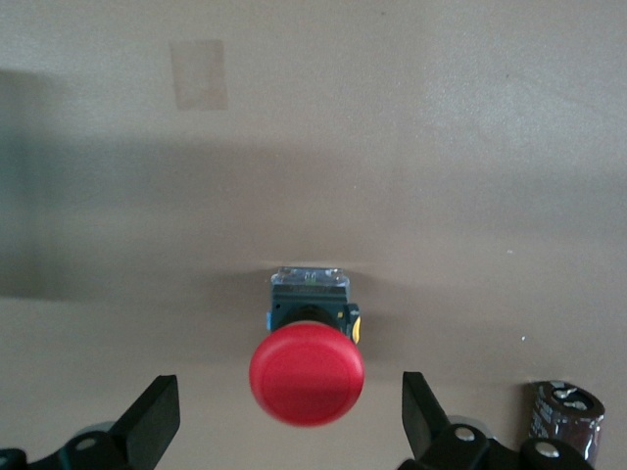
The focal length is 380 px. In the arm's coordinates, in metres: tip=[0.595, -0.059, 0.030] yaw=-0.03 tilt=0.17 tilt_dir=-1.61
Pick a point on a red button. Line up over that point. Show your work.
Red button: at (306, 374)
Going straight down, the gripper lands at: (297, 335)
Error right in the image ~ 0.008 m
Error up in the image ~ 0.028 m (measured in the arm's xy plane; from this camera angle, the point appears below the landing spot)
Image right, in the arm's axes = (cos(yaw), sin(yaw)) = (cos(-0.03), sin(-0.03)) = (1.000, -0.030)
Image up, in the arm's axes = (-sin(yaw), cos(yaw)) = (0.030, 1.000)
Move = error right * image right + error up * image up = 0.008 * (1.000, -0.030) + 0.028 * (0.030, 1.000) = (0.009, 0.028) m
Goal = tip + move = (0.595, -0.059) + (0.009, 0.028) = (0.604, -0.031) m
Length of the move = sqrt(0.009**2 + 0.028**2) = 0.029 m
Lined up to begin with (within 0.02 m)? 0.029 >= 0.02, so no
